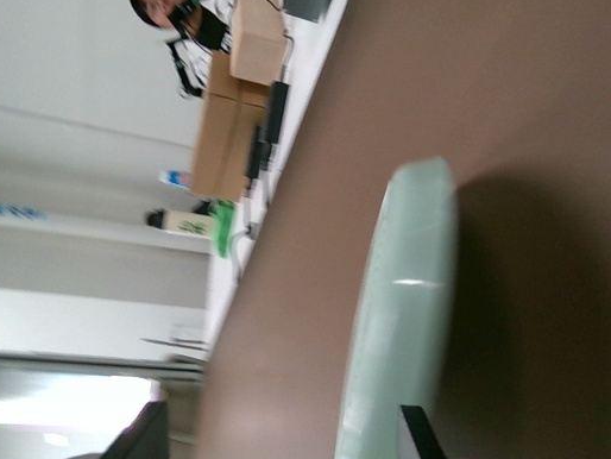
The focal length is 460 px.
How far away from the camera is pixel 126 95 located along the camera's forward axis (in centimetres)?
287.0

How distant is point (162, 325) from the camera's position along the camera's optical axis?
9.558ft

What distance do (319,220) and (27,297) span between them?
2729 millimetres

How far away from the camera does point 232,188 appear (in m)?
1.11

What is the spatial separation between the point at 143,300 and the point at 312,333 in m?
2.57

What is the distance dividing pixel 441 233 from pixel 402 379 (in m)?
0.06

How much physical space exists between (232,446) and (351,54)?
62.4 centimetres

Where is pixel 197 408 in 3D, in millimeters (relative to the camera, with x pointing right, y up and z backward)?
(-290, -483, -1227)

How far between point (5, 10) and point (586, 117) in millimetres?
3143

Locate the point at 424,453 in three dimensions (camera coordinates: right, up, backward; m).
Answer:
(0.031, -0.059, -0.118)

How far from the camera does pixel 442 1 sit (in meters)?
0.33

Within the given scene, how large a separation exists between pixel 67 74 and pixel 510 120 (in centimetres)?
307.4

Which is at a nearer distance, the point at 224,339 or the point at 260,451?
the point at 260,451

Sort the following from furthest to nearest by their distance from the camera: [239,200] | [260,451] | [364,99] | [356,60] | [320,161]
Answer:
[239,200]
[260,451]
[320,161]
[356,60]
[364,99]

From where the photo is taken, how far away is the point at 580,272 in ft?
0.60

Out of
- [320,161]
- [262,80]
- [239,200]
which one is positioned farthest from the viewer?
[239,200]

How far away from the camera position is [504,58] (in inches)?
9.91

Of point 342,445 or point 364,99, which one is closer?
point 342,445

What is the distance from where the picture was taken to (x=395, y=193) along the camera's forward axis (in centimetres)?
21.6

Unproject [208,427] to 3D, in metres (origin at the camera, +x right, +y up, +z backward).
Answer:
(-0.214, -0.437, -1.002)

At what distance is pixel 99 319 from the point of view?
281.8cm

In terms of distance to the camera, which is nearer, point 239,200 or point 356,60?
point 356,60

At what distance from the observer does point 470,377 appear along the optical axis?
9.20 inches
